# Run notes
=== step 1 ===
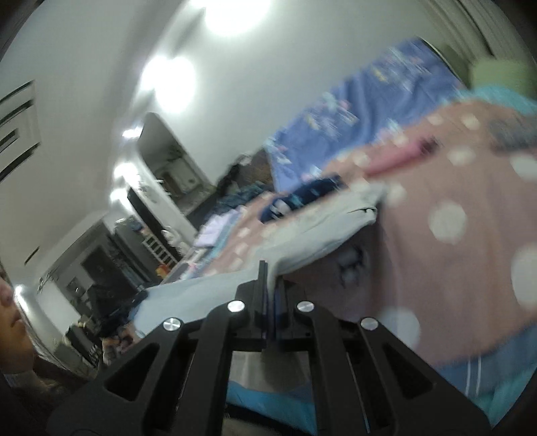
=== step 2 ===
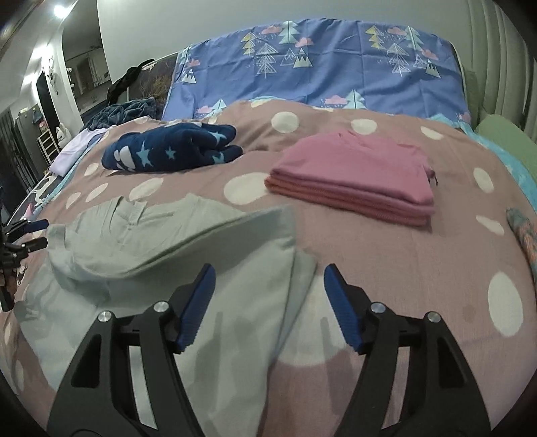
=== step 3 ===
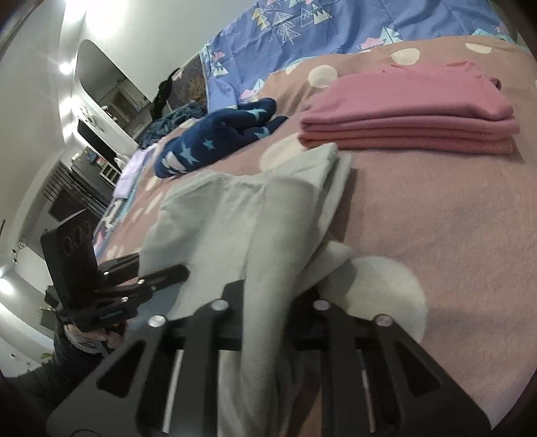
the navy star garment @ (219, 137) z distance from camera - 0.33 m
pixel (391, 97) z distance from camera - 0.13 m
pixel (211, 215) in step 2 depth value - 0.23 m
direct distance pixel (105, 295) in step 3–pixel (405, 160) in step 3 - 0.28 m
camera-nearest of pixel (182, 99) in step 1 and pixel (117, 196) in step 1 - pixel (182, 99) in step 1
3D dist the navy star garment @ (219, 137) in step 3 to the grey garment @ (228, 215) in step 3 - 0.20 m
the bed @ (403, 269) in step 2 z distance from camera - 0.15 m
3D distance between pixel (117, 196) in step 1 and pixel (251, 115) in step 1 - 4.11 m
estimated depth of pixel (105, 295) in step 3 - 0.14 m
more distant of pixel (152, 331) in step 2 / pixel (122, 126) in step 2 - pixel (122, 126) in step 2
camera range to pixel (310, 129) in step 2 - 0.47 m
